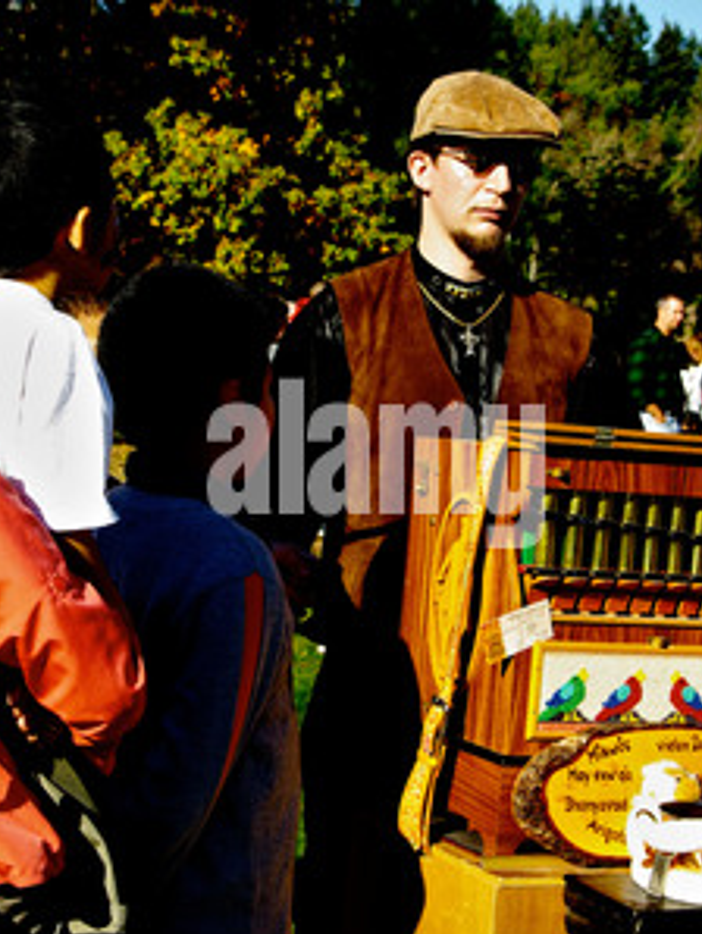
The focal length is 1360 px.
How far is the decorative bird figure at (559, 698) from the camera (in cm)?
256.4
